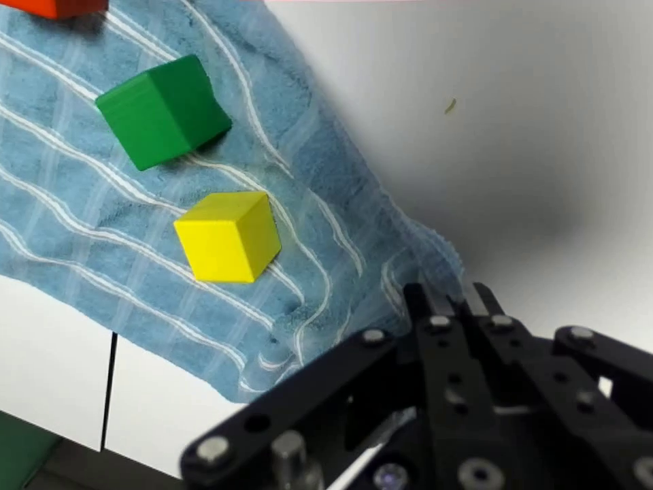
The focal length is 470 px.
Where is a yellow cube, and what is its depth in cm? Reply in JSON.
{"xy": [227, 232], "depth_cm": 31.1}
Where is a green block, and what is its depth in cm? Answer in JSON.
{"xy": [164, 114], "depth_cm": 27.9}
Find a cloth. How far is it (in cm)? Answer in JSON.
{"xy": [43, 203], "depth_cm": 39.0}
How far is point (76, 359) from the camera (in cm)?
50.0
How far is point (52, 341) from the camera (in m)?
0.491
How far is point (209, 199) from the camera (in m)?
0.343
